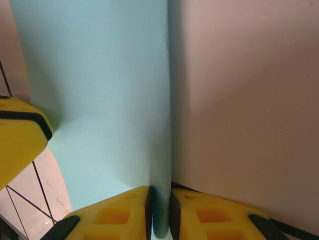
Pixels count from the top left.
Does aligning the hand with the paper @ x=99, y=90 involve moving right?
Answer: no
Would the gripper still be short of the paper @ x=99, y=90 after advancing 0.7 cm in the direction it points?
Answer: yes
